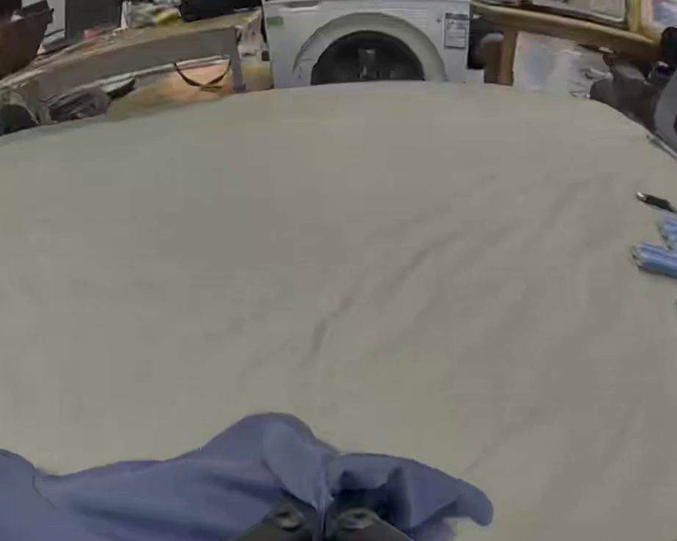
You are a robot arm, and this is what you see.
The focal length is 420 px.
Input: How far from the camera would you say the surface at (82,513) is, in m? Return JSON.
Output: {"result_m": 0.174}
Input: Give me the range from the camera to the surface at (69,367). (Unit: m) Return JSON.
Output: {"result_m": 0.303}
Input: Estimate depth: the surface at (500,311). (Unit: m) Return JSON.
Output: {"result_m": 0.334}
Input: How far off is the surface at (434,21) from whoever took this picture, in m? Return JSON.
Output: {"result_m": 1.044}
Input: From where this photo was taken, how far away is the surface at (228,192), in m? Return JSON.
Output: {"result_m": 0.512}
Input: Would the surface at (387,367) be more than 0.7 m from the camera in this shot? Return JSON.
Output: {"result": false}
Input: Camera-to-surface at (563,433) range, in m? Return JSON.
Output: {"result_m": 0.245}
